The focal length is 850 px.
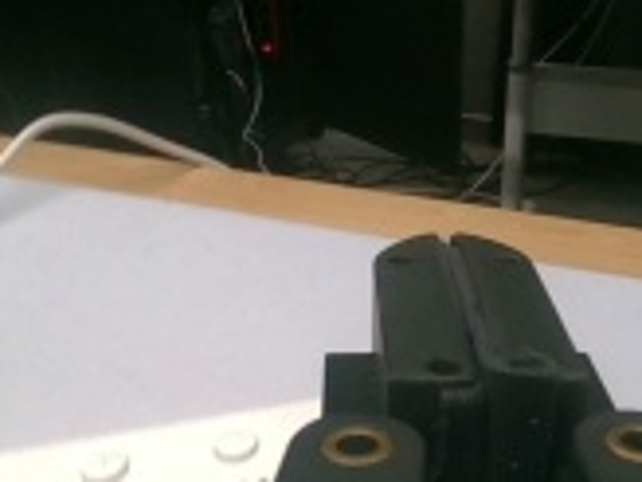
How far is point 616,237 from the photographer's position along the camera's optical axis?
49.3 centimetres

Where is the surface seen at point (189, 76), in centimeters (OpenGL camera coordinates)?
(-26.9, 33.9, -176.9)

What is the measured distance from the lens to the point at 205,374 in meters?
0.37

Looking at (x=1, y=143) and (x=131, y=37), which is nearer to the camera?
(x=1, y=143)

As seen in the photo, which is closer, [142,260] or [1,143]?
[142,260]

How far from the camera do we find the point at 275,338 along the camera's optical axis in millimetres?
395

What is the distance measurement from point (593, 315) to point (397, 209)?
0.545 ft

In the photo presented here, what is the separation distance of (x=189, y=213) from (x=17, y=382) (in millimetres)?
175

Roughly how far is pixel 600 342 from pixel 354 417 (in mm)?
330

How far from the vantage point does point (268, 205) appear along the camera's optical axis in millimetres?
546

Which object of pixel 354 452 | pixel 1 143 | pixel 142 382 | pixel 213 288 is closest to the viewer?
pixel 354 452

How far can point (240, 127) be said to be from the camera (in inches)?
90.17

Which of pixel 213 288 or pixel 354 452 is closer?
pixel 354 452

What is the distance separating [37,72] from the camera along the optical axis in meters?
1.75

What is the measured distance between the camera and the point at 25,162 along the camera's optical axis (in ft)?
2.06

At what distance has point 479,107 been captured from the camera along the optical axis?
7.415ft

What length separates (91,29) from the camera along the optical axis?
1718mm

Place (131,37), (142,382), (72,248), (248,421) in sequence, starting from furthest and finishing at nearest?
(131,37) → (72,248) → (142,382) → (248,421)

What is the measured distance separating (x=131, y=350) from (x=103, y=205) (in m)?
0.17

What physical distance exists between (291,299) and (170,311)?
0.195 feet

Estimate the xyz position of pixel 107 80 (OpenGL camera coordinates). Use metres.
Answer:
(-0.437, 0.330, -1.770)

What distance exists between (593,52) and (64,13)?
4.157 feet

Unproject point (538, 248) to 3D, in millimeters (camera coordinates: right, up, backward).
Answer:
(124, -4, -481)
